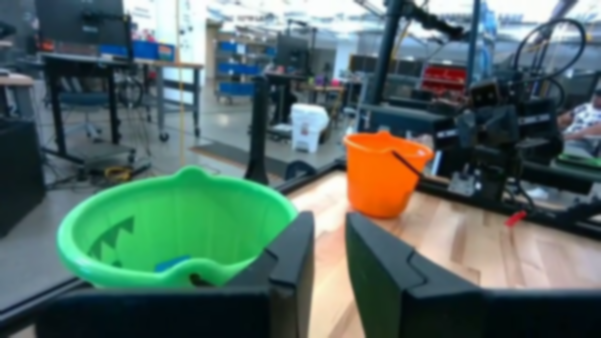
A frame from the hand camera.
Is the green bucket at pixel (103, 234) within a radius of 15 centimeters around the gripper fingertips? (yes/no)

No.

